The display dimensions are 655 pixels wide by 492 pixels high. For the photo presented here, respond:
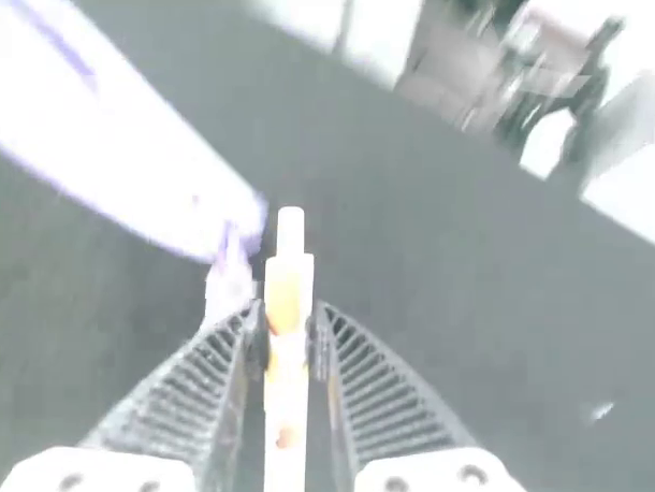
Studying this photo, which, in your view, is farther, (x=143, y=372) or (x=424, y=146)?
(x=424, y=146)

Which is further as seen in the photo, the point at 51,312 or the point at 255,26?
the point at 255,26

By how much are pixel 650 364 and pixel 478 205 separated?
165 mm

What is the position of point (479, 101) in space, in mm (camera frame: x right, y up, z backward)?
(367, 349, -1189)

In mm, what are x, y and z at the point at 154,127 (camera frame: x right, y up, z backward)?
(-51, 35, -143)

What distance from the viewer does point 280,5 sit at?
557mm

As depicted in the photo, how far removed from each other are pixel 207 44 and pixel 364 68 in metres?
0.124

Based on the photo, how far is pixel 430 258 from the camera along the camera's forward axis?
1.146ft

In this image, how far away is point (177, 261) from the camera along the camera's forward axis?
0.310 m

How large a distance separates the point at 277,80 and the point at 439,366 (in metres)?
0.240

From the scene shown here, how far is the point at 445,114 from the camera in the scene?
396 millimetres

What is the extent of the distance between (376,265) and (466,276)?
2.62 inches

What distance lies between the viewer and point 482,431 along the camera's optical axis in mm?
315

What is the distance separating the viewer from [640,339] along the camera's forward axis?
1.188 ft

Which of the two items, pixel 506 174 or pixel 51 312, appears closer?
pixel 51 312

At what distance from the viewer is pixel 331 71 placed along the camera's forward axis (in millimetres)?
386

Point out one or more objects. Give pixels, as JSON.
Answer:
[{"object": "orange-and-white pen", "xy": [290, 248]}]

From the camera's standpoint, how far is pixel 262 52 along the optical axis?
379mm
